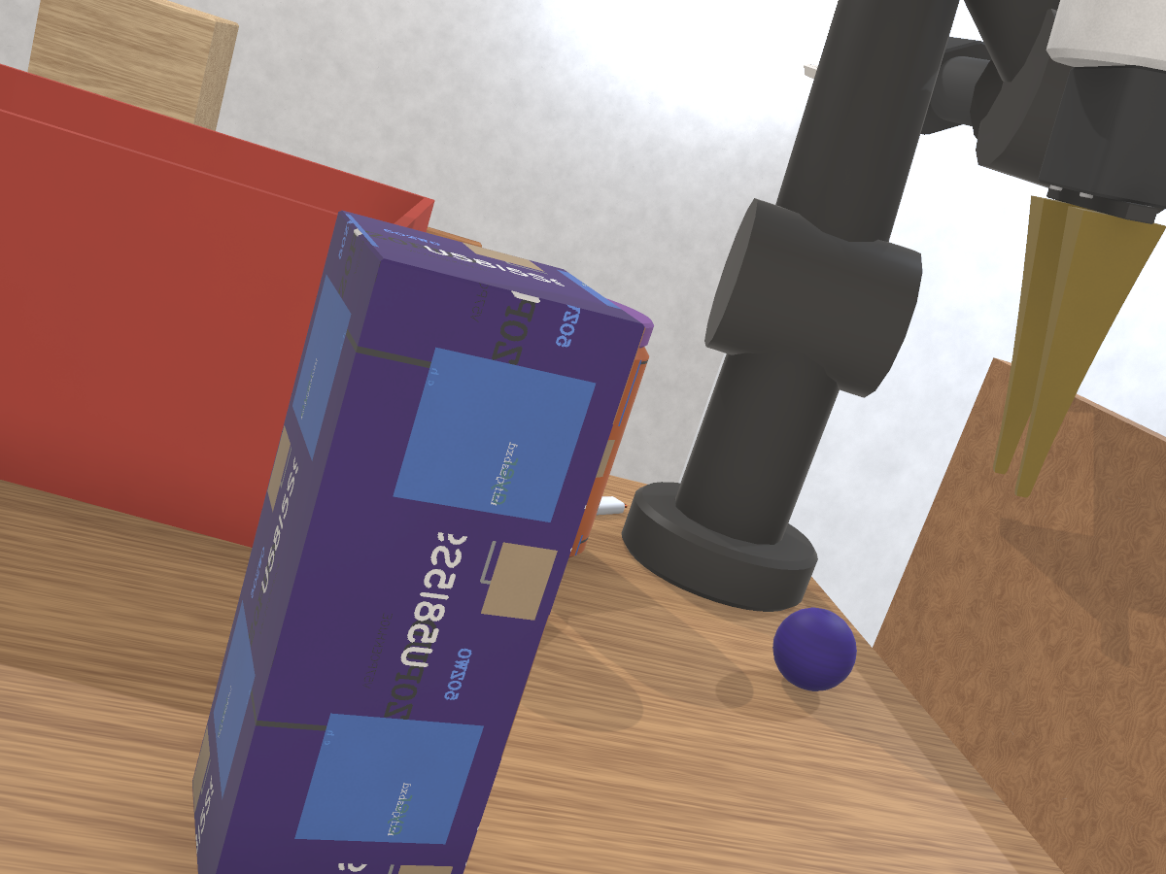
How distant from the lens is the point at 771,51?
3756mm

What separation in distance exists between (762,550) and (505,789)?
308 millimetres

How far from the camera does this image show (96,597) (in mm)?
481

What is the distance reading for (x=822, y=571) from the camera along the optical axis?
1.964 metres

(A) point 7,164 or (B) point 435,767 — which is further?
(A) point 7,164

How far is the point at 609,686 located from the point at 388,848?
221 mm

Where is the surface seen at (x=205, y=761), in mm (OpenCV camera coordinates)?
(-121, 104, 370)

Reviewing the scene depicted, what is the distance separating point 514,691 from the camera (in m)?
0.335

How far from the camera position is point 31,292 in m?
0.533

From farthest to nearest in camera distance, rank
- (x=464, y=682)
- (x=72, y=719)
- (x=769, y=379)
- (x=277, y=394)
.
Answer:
(x=769, y=379) → (x=277, y=394) → (x=72, y=719) → (x=464, y=682)

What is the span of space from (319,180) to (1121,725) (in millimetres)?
595

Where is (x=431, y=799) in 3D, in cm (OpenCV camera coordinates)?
(-4.4, 10.6, 33.9)

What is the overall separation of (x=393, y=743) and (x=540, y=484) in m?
0.086

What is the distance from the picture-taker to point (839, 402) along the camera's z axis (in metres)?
1.870

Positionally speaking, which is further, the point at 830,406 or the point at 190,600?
the point at 830,406

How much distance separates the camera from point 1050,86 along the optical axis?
0.643 meters

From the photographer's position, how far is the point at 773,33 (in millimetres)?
3739
